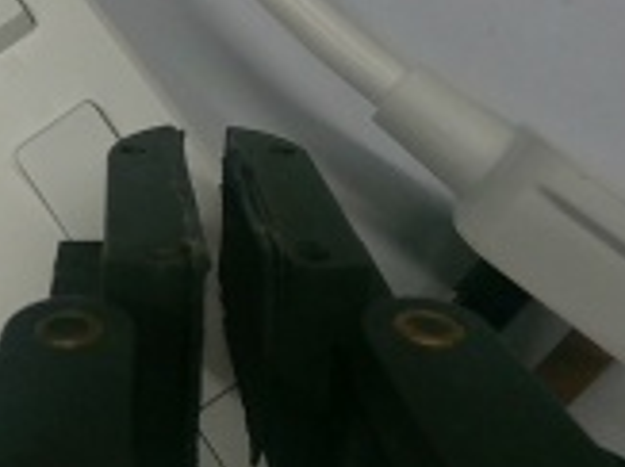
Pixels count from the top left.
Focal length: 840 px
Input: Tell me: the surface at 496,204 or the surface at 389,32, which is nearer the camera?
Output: surface at 496,204
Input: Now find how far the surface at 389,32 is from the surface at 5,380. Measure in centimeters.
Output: 10.4
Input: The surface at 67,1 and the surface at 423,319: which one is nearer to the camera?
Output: surface at 423,319
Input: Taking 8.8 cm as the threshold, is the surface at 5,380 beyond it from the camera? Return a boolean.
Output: False
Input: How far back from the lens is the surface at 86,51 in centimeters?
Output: 11.7
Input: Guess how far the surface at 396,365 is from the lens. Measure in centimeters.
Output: 6.9
